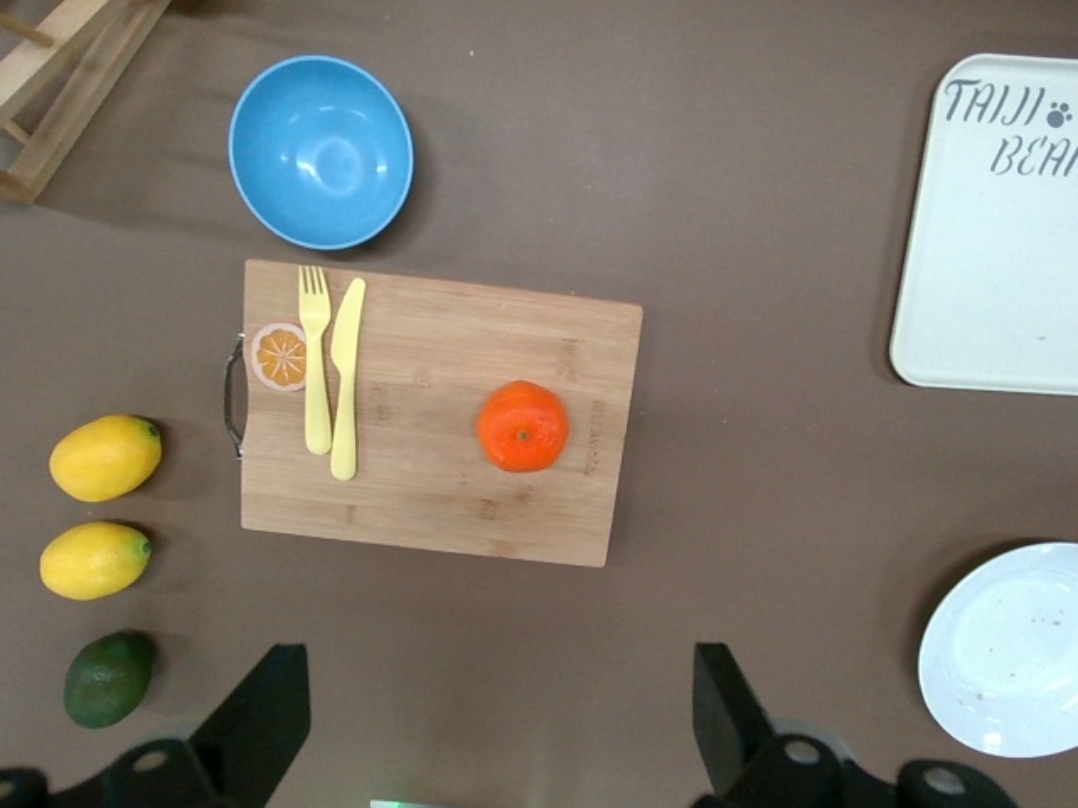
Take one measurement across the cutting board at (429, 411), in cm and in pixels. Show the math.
Actual size ≈ 32.4 cm
Edge pixels: (247, 390), (624, 434)
Apparent size = sqrt((624 - 247)^2 + (434 - 390)^2) = 380 px
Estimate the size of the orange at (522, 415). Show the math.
Actual size ≈ 7.2 cm
Edge pixels: (522, 381), (522, 472)
Apparent size = 472 - 381 = 91 px
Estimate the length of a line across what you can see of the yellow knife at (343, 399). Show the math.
Actual size ≈ 16.6 cm
Edge pixels: (340, 479), (349, 285)
Apparent size = sqrt((349 - 340)^2 + (479 - 285)^2) = 194 px
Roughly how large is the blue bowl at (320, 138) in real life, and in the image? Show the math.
Actual size ≈ 13.4 cm
Edge pixels: (321, 56), (321, 248)
Apparent size = 248 - 56 = 192 px
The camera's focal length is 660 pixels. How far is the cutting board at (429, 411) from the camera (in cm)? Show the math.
Distance from the camera = focal length * actual size / apparent size = 660 * 32.4 / 380 = 56.3 cm
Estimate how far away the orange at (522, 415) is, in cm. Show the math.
Distance from the camera = focal length * actual size / apparent size = 660 * 7.2 / 91 = 52.2 cm
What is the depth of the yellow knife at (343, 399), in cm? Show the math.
Distance from the camera = focal length * actual size / apparent size = 660 * 16.6 / 194 = 56.5 cm
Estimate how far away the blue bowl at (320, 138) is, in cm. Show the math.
Distance from the camera = focal length * actual size / apparent size = 660 * 13.4 / 192 = 46.1 cm
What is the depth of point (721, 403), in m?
0.576
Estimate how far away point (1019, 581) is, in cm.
60.9
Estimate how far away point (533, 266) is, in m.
0.548
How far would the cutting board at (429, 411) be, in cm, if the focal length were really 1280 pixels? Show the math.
Distance from the camera = focal length * actual size / apparent size = 1280 * 32.4 / 380 = 109.1 cm
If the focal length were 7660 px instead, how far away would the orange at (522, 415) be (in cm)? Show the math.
Distance from the camera = focal length * actual size / apparent size = 7660 * 7.2 / 91 = 606.1 cm
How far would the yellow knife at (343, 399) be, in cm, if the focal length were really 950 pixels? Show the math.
Distance from the camera = focal length * actual size / apparent size = 950 * 16.6 / 194 = 81.3 cm
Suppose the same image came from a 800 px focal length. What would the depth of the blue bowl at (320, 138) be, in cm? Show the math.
Distance from the camera = focal length * actual size / apparent size = 800 * 13.4 / 192 = 55.8 cm
